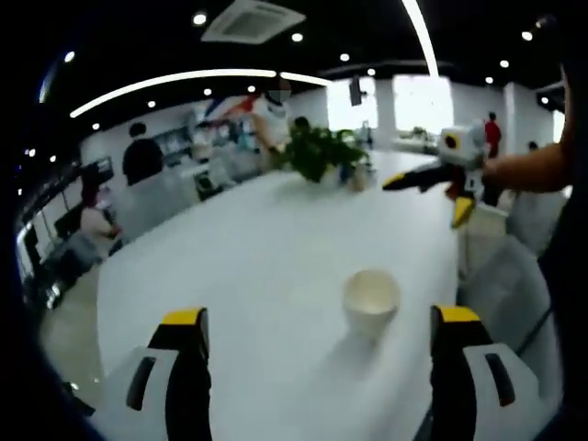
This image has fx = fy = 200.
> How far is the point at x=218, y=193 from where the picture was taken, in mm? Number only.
2556
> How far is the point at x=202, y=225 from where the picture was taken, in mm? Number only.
720
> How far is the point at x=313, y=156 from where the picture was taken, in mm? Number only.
753
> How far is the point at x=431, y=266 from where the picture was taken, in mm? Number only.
384
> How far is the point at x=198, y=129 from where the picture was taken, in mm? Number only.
3879
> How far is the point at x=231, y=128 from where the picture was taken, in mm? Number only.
4043
